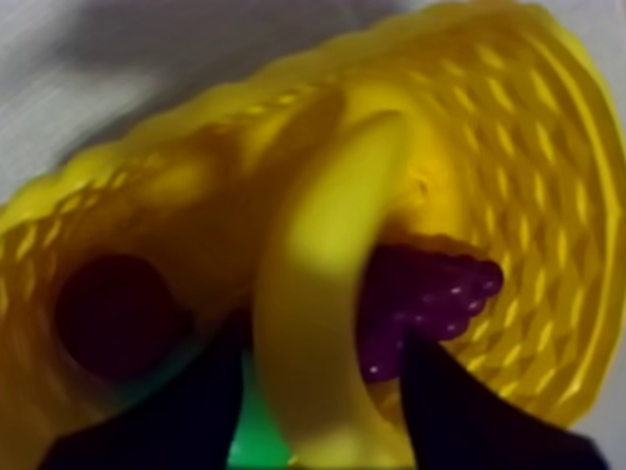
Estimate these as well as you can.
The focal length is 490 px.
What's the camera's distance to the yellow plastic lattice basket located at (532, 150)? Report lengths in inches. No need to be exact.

7 inches

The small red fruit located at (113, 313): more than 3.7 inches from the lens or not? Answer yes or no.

Yes

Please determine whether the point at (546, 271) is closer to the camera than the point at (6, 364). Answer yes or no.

No

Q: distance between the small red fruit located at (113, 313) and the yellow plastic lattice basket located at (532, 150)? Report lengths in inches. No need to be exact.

7 inches

